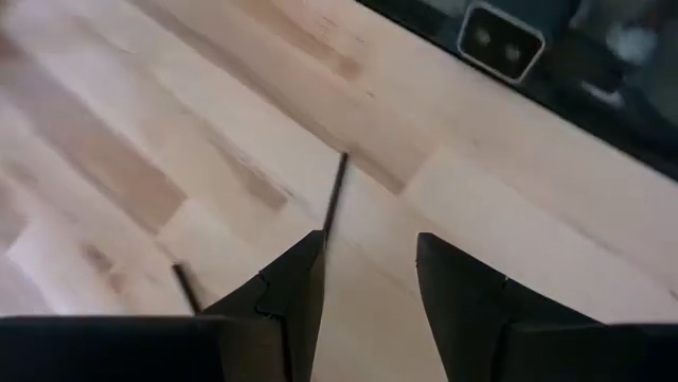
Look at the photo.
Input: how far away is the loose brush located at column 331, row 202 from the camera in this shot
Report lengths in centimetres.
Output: It's roughly 23.0 cm from the lens.
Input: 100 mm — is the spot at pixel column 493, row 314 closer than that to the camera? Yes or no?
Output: Yes
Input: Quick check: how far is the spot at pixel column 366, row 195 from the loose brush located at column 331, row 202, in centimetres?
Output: Somewhere around 2.4 cm.
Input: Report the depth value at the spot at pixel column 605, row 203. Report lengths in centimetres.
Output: The depth is 19.6 cm.
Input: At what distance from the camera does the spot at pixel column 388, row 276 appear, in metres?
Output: I'd say 0.214 m.
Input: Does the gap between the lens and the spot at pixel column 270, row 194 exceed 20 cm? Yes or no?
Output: Yes
